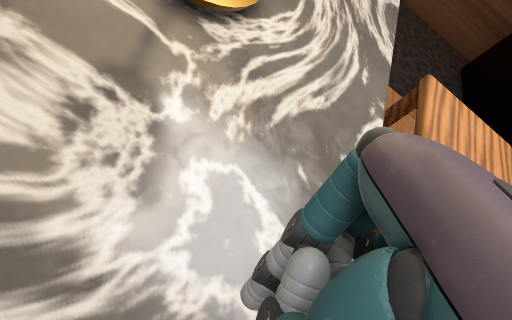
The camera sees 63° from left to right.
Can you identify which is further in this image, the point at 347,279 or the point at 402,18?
the point at 402,18

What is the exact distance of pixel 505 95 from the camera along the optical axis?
2421mm

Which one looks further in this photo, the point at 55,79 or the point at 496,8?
the point at 496,8

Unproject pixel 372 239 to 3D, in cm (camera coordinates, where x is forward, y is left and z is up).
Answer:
(17.8, -4.9, -3.4)

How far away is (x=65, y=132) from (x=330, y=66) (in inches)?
15.06

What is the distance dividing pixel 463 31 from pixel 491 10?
21.6 centimetres

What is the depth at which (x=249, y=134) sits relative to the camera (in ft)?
1.434

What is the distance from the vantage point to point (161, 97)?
396 mm

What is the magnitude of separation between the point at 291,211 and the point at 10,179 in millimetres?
243

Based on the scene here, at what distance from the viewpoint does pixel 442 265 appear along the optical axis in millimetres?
84

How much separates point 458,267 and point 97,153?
302 millimetres

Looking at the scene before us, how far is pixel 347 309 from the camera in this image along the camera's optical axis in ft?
0.315

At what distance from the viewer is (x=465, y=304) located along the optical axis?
7.6cm

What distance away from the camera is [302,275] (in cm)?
14.5

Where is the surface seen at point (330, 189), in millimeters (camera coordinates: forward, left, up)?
(149, -26, -10)

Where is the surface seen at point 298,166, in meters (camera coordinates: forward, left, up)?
(0.454, -0.046, -0.007)

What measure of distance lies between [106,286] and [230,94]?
0.238m

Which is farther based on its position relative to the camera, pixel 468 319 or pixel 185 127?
pixel 185 127

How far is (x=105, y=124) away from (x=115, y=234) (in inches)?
3.77

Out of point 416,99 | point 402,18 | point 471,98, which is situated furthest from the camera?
point 402,18

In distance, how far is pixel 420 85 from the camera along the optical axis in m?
1.390

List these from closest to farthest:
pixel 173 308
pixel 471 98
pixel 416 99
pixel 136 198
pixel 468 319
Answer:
1. pixel 468 319
2. pixel 173 308
3. pixel 136 198
4. pixel 416 99
5. pixel 471 98

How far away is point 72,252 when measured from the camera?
0.287 metres
